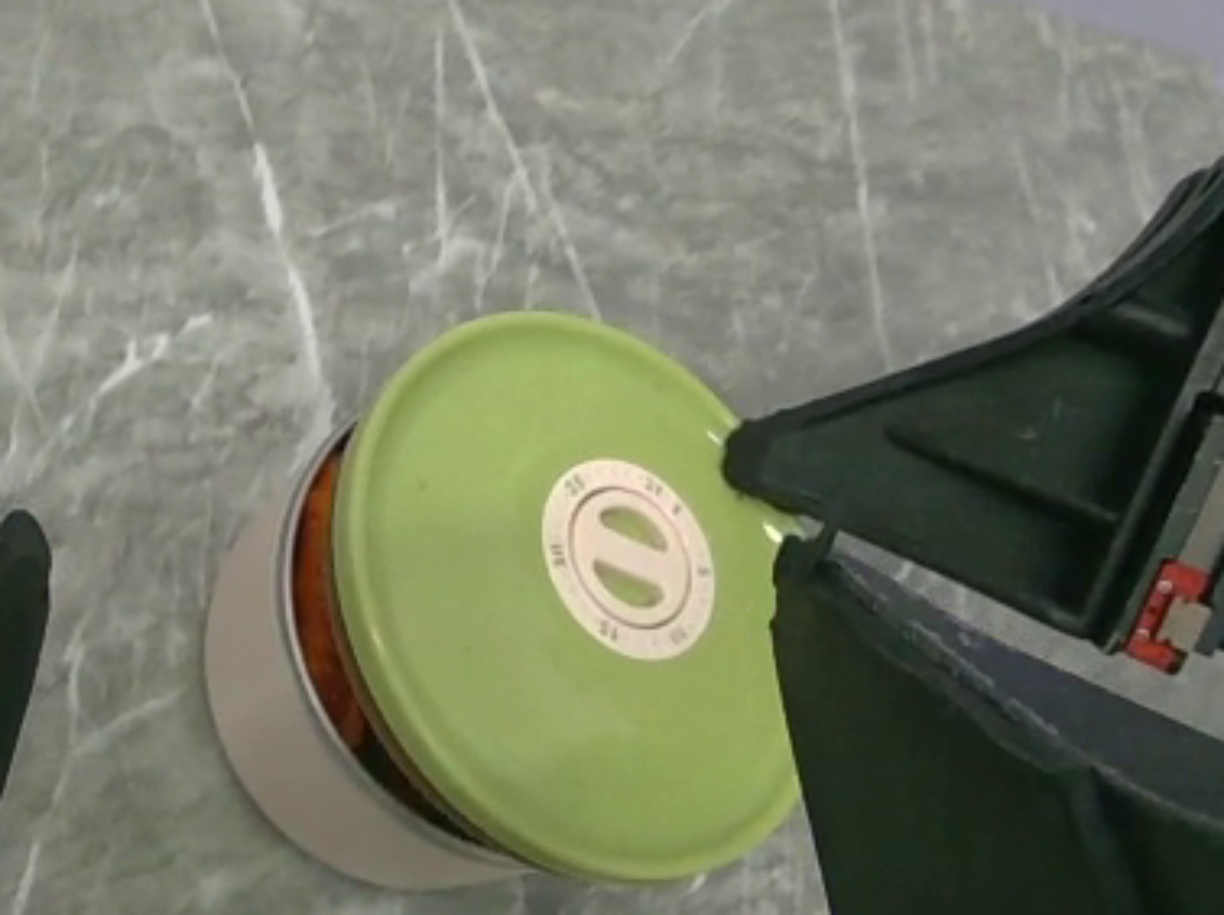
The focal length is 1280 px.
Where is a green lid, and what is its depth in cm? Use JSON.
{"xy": [550, 559], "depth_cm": 24.7}
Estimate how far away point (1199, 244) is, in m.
0.245
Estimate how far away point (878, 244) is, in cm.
52.9
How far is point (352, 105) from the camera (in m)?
0.421
